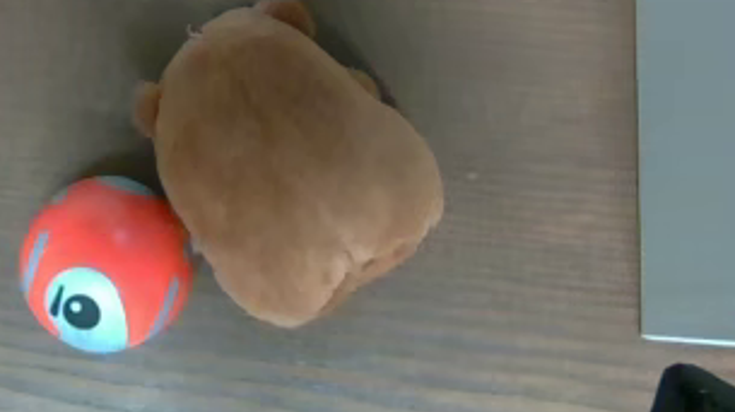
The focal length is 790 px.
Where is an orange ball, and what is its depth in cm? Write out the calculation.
Position in the image: (107, 244)
Edge pixels: (58, 196), (152, 336)
Span in the image = sqrt((152 - 58)^2 + (336 - 196)^2) = 169 px
Physical span: about 5.6 cm
Distance from the camera = focal length * physical span / span in the image = 790 * 5.6 / 169 = 26.2 cm
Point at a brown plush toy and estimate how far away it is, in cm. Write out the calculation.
Position in the image: (300, 177)
Edge pixels: (186, 221), (376, 94)
Span in the image = sqrt((376 - 186)^2 + (221 - 94)^2) = 229 px
Physical span: about 7.2 cm
Distance from the camera = focal length * physical span / span in the image = 790 * 7.2 / 229 = 24.8 cm
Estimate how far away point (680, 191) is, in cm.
29.0
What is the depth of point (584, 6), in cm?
33.9
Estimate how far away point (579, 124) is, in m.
0.33
